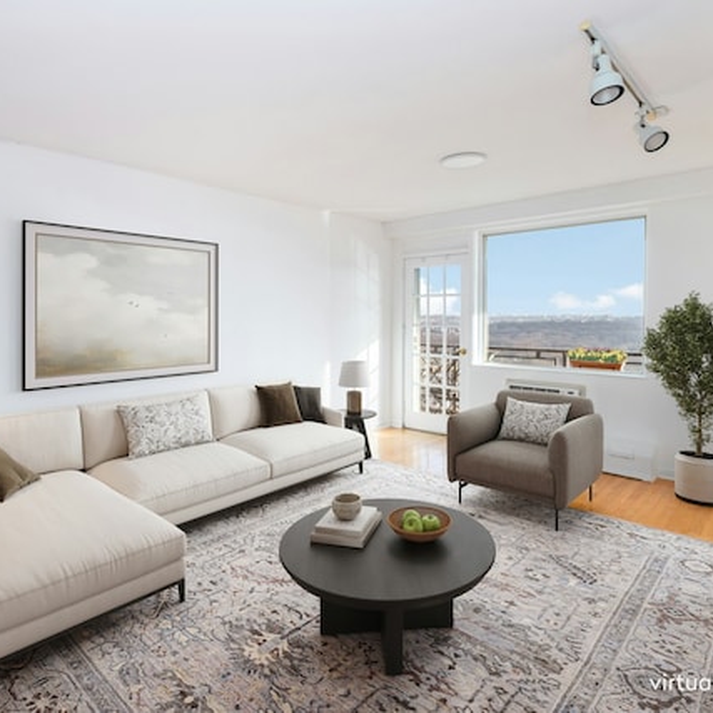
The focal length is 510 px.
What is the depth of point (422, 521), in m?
2.25
